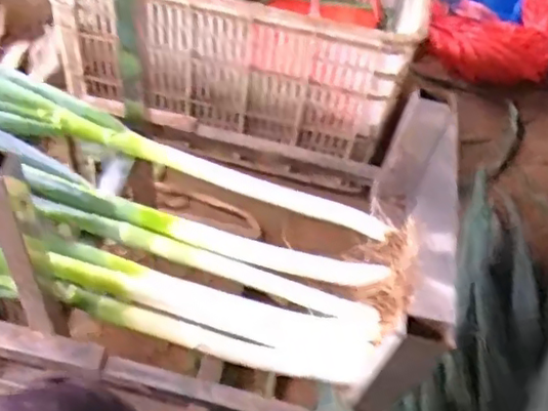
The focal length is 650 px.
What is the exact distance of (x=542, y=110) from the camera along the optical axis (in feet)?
3.717

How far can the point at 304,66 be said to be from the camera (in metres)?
0.858

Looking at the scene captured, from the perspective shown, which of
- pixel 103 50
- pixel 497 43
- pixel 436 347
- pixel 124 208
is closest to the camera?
pixel 436 347

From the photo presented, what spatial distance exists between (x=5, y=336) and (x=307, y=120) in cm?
50.1

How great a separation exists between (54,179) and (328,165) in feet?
1.094

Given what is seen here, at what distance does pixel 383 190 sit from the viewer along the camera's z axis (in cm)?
78.0

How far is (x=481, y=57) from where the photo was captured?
116.0 cm

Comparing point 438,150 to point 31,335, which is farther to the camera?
point 438,150

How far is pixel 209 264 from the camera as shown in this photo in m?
0.697

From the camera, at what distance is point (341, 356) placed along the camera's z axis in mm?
642

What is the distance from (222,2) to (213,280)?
0.352 meters

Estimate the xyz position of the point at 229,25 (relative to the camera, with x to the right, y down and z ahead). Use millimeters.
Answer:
(-57, -233, 825)

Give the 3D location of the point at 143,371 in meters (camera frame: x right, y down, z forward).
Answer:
(-0.125, 0.158, 0.617)

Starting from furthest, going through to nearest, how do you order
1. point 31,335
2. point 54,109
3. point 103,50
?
point 103,50 → point 54,109 → point 31,335

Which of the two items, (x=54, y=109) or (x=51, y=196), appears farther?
(x=54, y=109)

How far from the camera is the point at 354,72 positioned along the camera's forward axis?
843mm

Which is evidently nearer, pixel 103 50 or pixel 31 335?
pixel 31 335

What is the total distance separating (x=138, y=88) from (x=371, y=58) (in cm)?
34.5

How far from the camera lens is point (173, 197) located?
0.943m

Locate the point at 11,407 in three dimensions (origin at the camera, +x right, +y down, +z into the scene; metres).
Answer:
(-0.142, 0.109, 0.348)

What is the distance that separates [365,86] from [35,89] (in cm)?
42.1

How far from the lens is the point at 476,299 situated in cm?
86.1

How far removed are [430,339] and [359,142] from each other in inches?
18.89
